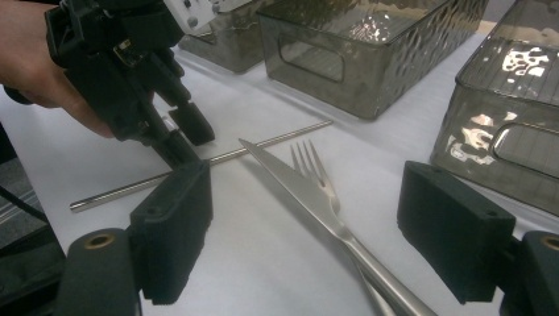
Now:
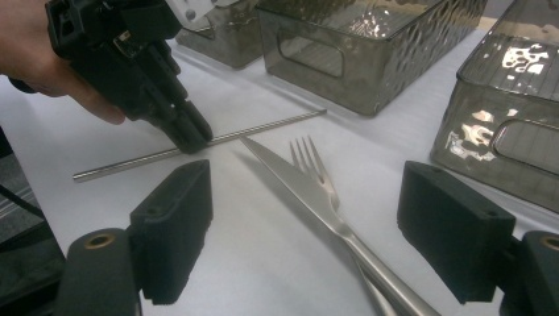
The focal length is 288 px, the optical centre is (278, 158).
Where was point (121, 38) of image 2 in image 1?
[122, 47]
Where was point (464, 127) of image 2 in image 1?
[464, 130]
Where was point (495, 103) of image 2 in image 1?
[494, 107]
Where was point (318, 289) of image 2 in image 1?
[319, 292]
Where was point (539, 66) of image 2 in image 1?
[540, 69]
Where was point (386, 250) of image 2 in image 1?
[387, 254]
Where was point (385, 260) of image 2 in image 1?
[386, 263]
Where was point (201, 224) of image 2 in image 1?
on the gripper
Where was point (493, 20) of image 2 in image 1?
[493, 24]
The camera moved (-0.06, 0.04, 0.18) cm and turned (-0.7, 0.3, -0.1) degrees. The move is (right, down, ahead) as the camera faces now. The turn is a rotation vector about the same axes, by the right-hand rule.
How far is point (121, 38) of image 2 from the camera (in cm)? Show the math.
Same point in image 1: (122, 47)
Lens distortion: small
Without the rotation = (122, 47) rotated by (0.7, -0.3, 0.1) degrees = (119, 42)
Shift in y = 42 - 38 = 4 px, too small to triangulate
Estimated depth: about 18.6 cm
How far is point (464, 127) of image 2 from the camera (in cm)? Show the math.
Same point in image 1: (464, 130)
Lens distortion: small
Without the rotation = (464, 130) rotated by (0.7, -0.3, 0.1) degrees = (462, 127)
Shift in x = 462 - 464 = -2 px, too small to triangulate
Estimated depth: about 18.9 cm
